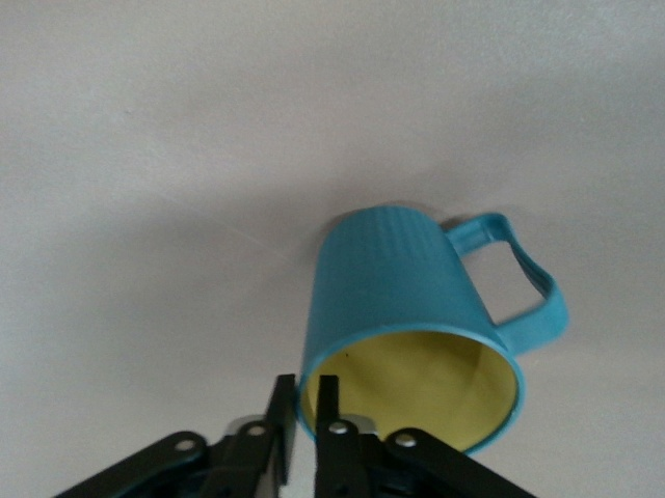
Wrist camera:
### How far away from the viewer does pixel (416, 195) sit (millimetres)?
It's roughly 218 mm from the lens.

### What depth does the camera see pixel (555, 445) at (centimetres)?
About 25.9 cm from the camera.

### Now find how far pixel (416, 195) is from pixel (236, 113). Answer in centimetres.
I'd say 10.6 cm.

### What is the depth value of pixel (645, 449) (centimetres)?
25.2 cm or so.

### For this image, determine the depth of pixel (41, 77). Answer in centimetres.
The camera is 22.1 cm from pixel (41, 77).

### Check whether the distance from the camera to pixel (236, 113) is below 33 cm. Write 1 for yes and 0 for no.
1

